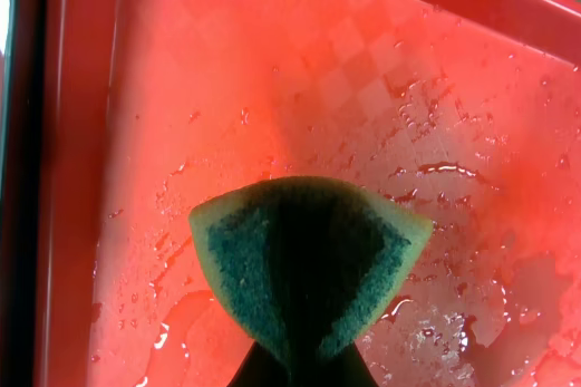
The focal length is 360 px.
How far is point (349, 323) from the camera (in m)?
0.073
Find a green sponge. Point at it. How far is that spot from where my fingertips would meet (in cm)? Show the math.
Where the fingertips would meet: at (302, 329), depth ≈ 9.5 cm
Green sponge: at (309, 245), depth ≈ 7.9 cm
Forward = object depth − fingertip depth = 7.9 − 9.5 = -1.6 cm
Right of the fingertips ≈ 0.2 cm
Down from the fingertips ≈ -2.4 cm
Distance = √(forward² + right² + down²) = √((-1.6)² + 0.2² + (-2.4)²) = 2.9 cm
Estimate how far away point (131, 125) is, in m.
0.118
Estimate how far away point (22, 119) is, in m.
0.105
